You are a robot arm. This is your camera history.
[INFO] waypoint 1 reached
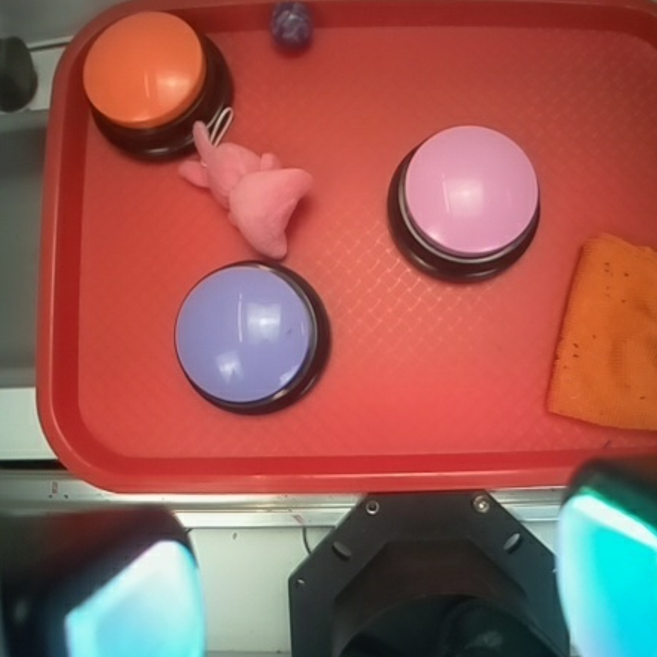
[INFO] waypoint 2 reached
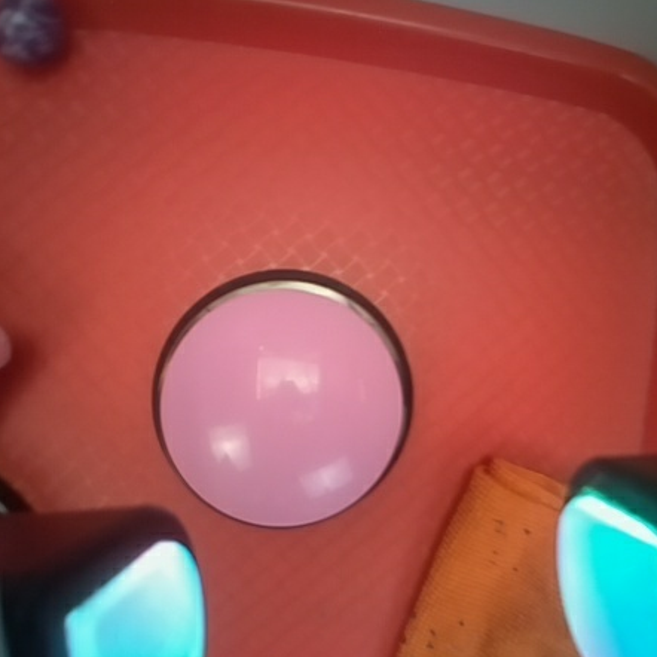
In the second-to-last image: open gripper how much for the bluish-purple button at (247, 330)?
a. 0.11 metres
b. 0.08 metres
b. 0.08 metres
